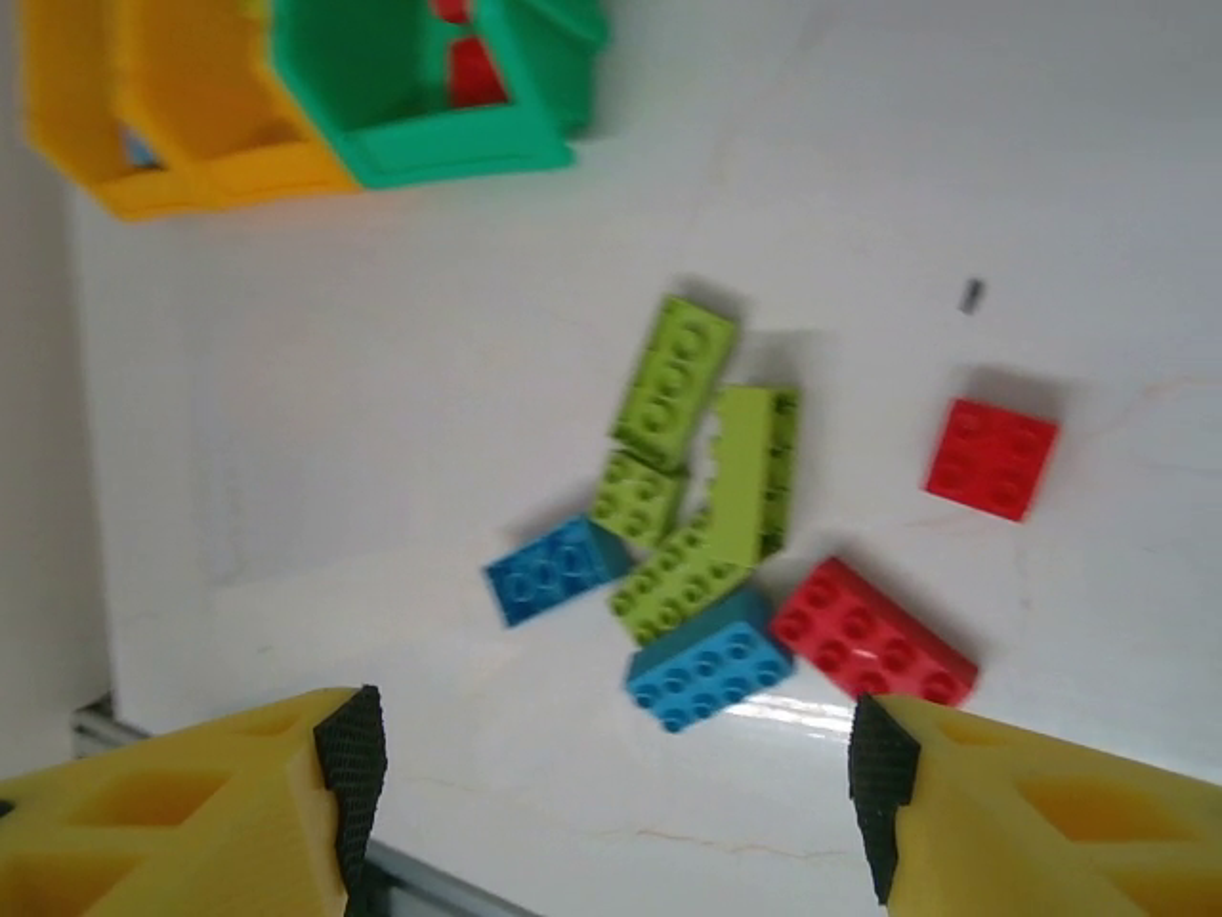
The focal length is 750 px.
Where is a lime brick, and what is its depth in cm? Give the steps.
Position in the image: (684, 354)
Edges: (641, 460), (704, 310)
Size in the image = sqrt((704 - 641)**2 + (460 - 310)**2) = 163 px
Actual size ~ 6.5 cm
Distance = focal length * actual size / size in the image = 750 * 6.5 / 163 = 29.9 cm
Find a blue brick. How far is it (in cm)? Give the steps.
Position in the image: (718, 658)
Edges: (685, 624), (733, 702)
Size in the image = sqrt((733 - 685)**2 + (702 - 624)**2) = 92 px
Actual size ~ 3.4 cm
Distance = focal length * actual size / size in the image = 750 * 3.4 / 92 = 27.7 cm
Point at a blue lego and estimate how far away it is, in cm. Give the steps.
Position in the image: (575, 558)
Edges: (543, 537), (570, 596)
Size in the image = sqrt((570 - 543)**2 + (596 - 537)**2) = 65 px
Actual size ~ 2.8 cm
Distance = focal length * actual size / size in the image = 750 * 2.8 / 65 = 32.3 cm
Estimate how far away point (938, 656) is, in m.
0.249
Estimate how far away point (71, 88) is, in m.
0.445
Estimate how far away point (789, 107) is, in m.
0.272
